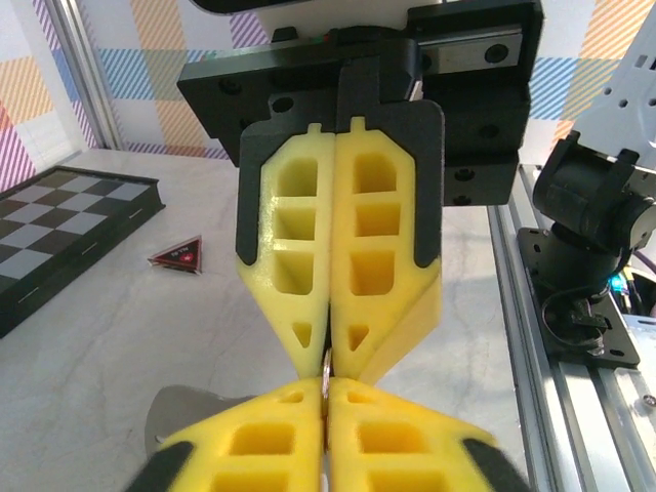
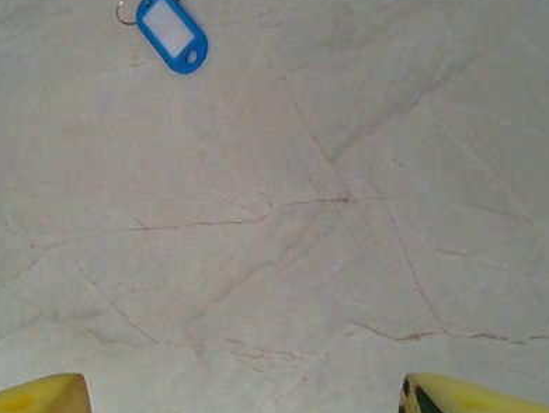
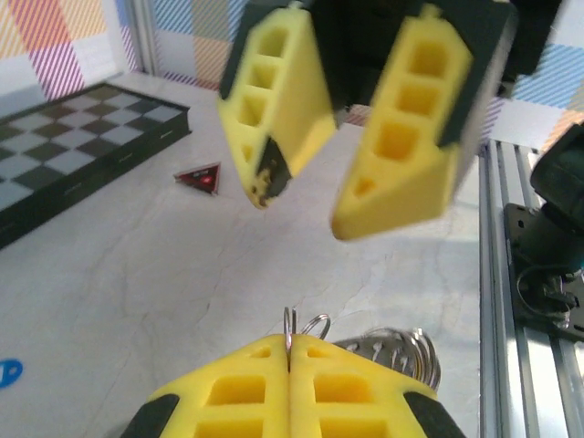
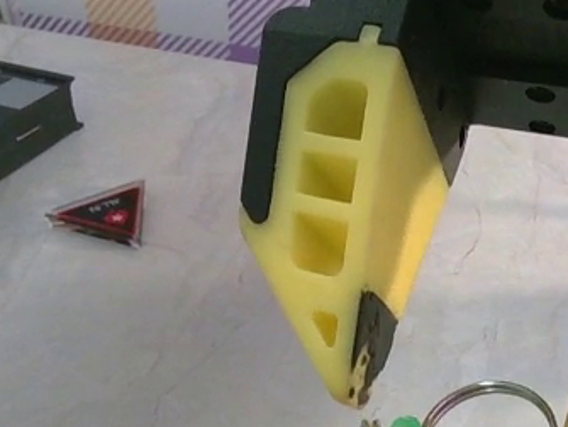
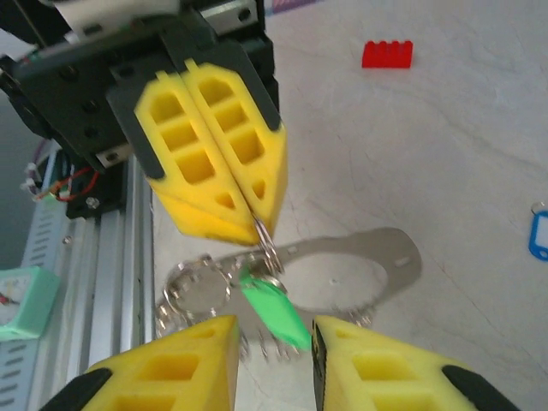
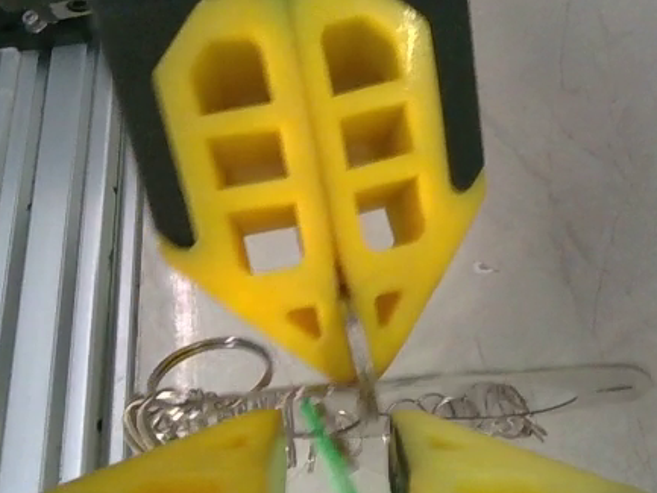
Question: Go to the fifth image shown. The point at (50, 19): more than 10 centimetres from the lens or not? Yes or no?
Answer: Yes.

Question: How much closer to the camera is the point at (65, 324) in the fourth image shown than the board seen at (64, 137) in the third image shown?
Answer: 8.2 centimetres.

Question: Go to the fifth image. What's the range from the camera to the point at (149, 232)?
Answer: 36.4 centimetres.

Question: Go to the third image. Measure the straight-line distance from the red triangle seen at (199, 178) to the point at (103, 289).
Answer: 18.7 centimetres.

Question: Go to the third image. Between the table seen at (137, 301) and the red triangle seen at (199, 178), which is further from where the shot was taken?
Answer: The red triangle.

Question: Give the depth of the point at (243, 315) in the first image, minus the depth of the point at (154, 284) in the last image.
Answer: 10.1 centimetres.

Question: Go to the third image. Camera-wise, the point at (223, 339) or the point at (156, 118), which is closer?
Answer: The point at (223, 339).

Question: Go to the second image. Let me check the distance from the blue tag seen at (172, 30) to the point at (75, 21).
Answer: 7.0 centimetres.

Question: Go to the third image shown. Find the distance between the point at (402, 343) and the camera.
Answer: 30.1 centimetres.

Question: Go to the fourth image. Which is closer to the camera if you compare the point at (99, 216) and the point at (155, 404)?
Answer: The point at (155, 404).

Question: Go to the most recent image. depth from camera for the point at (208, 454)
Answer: 7.7 centimetres.

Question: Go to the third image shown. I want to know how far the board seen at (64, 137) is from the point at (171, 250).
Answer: 22.9 centimetres.

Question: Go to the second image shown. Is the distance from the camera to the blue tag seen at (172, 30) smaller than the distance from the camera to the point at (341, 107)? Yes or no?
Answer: No.

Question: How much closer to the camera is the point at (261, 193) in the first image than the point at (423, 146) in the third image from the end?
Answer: 2.9 centimetres.

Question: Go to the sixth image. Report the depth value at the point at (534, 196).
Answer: 28.2 centimetres.

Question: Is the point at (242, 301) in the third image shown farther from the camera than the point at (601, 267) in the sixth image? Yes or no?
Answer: Yes.

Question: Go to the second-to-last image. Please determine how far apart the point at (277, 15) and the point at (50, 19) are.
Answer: 49.0 centimetres.

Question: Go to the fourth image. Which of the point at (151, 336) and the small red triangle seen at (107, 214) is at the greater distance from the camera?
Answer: The small red triangle seen at (107, 214).

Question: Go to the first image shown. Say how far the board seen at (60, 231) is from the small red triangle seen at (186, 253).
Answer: 13.9 centimetres.

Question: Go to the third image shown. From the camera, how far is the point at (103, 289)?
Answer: 33.0 centimetres.

